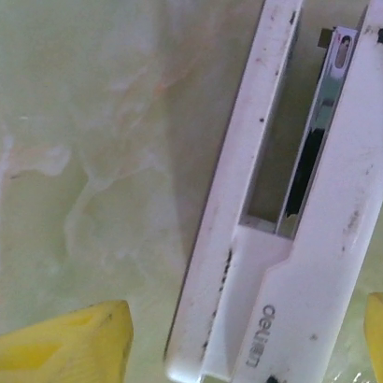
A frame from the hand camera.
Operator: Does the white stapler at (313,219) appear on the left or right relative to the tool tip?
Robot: Right.
